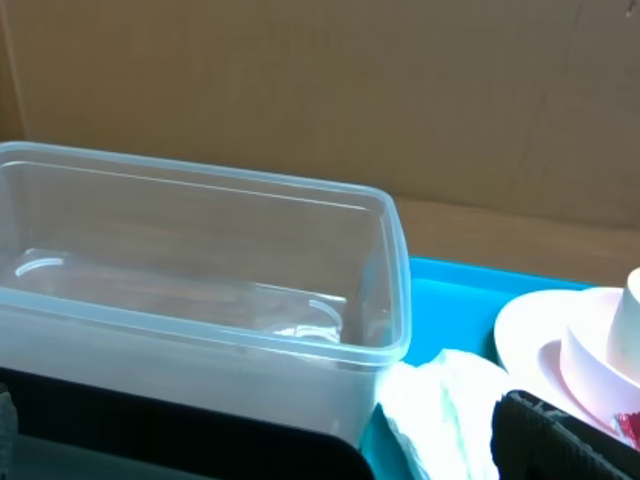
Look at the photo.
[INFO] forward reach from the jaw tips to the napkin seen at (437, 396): 12.0 cm
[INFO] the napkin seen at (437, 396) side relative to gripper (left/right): right
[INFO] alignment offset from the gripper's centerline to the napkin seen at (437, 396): 9.2 cm to the right / 11.3 cm down
